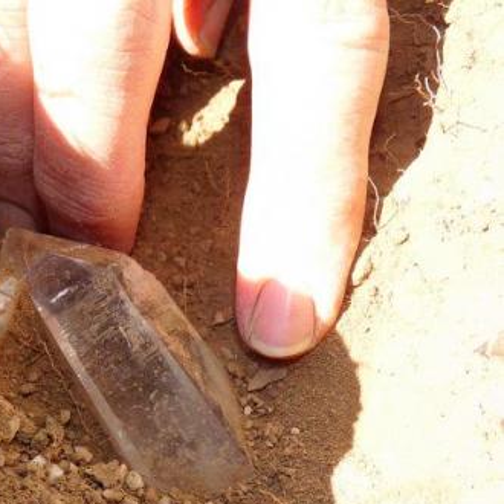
the quartz crystal at (x=135, y=361) how wide
In mm, please. Leave out the unit.
18

